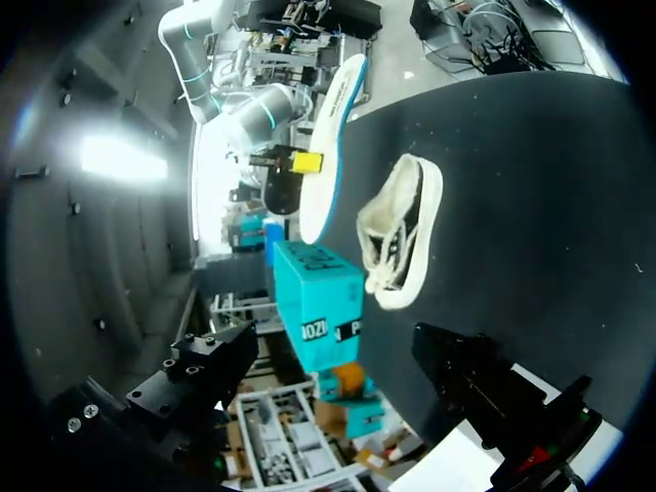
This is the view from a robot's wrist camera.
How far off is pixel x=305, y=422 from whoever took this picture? 1651 mm
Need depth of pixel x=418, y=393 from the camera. 350 mm
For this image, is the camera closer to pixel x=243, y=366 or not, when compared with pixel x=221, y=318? yes
